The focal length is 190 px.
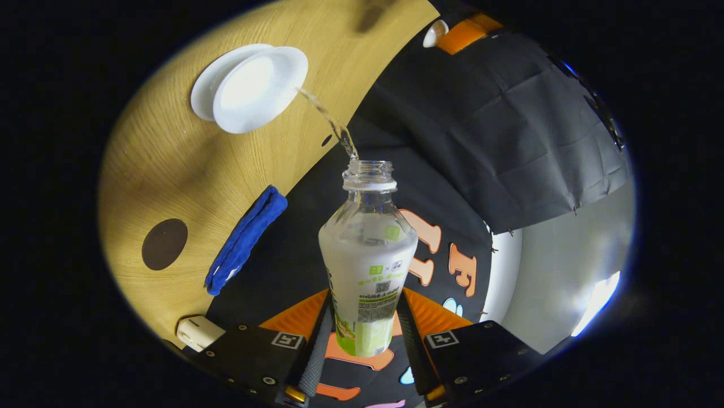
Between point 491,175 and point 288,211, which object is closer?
point 288,211

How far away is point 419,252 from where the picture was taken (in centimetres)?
77.9

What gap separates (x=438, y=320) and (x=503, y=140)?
1219 mm

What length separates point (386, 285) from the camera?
0.09 meters

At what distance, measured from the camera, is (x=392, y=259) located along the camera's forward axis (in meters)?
0.08

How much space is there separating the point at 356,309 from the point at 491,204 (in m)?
1.36

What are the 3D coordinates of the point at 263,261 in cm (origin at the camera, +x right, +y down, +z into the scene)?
(-31.4, 18.8, 49.1)

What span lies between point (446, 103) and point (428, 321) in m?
1.00

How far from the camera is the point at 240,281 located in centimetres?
43.1

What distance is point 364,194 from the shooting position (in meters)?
0.09

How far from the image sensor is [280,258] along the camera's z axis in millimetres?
518

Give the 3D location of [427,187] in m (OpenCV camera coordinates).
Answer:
(0.359, -0.132, 0.973)

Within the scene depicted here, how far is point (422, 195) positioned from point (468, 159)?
348 mm

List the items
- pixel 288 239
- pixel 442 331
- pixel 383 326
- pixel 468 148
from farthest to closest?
1. pixel 468 148
2. pixel 288 239
3. pixel 383 326
4. pixel 442 331

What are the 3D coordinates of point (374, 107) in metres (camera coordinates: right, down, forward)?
(0.047, -0.486, 0.666)

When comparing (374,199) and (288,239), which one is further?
(288,239)

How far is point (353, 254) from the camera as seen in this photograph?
0.260ft

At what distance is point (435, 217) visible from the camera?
926mm

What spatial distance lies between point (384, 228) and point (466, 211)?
128.4 centimetres

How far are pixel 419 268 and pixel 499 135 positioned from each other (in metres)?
0.99

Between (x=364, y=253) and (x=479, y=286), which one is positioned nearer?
(x=364, y=253)

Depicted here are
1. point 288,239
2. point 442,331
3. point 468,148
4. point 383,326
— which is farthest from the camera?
point 468,148

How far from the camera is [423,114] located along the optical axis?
0.71m
